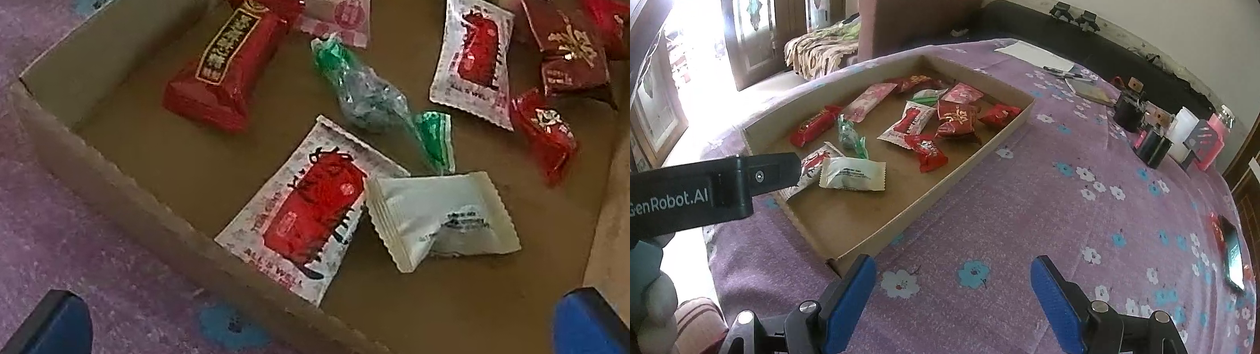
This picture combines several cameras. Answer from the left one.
Input: From this photo, how wide is the white packet at (442, 218)?
Output: Around 1.1 in
Input: Depth reading at the white packet at (442, 218)?
Output: Around 6.8 in
